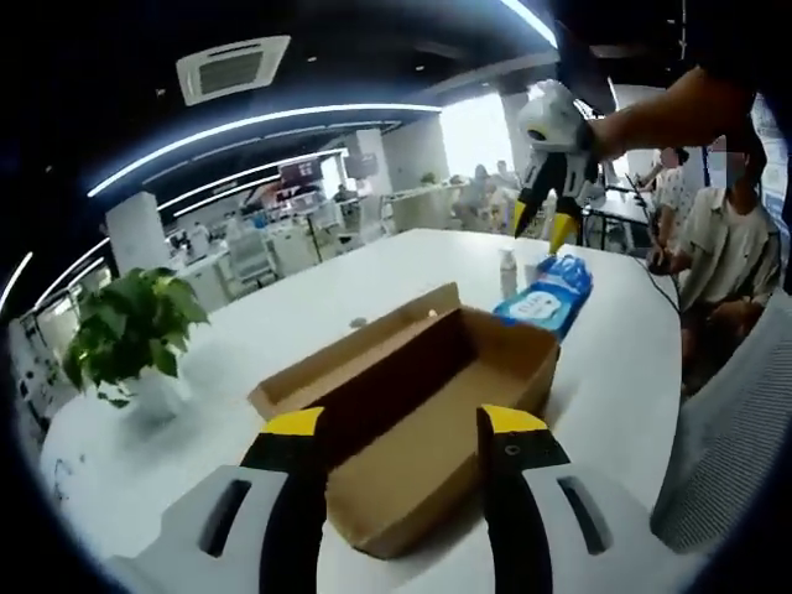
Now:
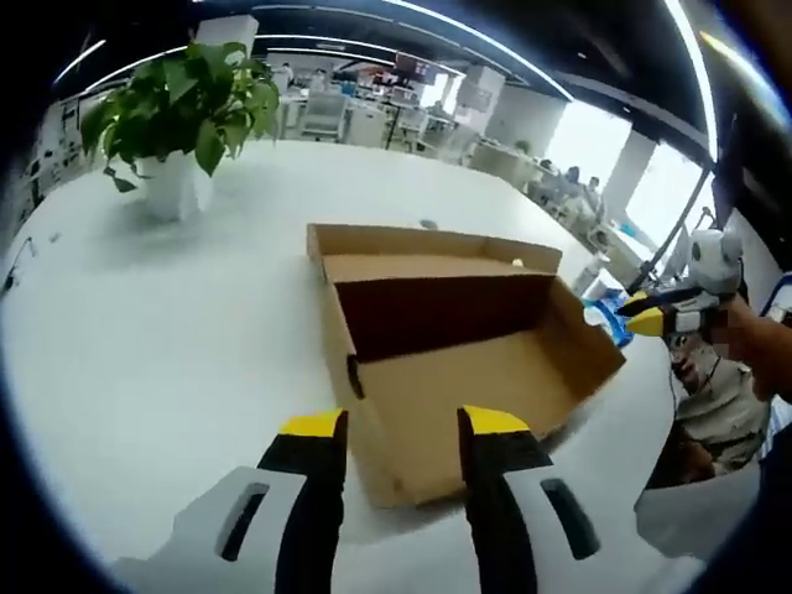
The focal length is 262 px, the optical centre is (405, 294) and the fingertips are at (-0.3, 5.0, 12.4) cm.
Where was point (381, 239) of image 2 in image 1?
[317, 364]
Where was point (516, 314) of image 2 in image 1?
[452, 355]
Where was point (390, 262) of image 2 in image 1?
[331, 378]
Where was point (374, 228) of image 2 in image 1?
[307, 359]
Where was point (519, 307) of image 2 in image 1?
[451, 348]
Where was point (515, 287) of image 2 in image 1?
[433, 337]
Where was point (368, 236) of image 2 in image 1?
[305, 368]
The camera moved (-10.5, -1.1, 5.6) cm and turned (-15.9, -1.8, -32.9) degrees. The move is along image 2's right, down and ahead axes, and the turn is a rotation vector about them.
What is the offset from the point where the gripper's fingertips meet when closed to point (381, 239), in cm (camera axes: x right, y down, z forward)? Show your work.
Match in image 1: (317, 364)
Lens distortion: too large to triangulate
Depth by eye ≈ 35.4 cm
Right of the camera ≈ -3.2 cm
Down from the camera ≈ -7.6 cm
From the fingertips = (right, down, depth) − fingertips = (-3.2, -7.6, 35.4) − (-0.3, 5.0, 12.4) = (-2.9, -12.6, 23.0) cm
Between the fingers? no
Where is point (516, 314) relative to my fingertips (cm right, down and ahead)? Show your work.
Match in image 1: (452, 355)
Lens distortion: too large to triangulate
Depth by eye ≈ 33.1 cm
Right of the camera ≈ 15.1 cm
Down from the camera ≈ 2.7 cm
From the fingertips = (right, down, depth) − fingertips = (15.1, 2.7, 33.1) − (-0.3, 5.0, 12.4) = (15.4, -2.3, 20.7) cm
Between the fingers? no
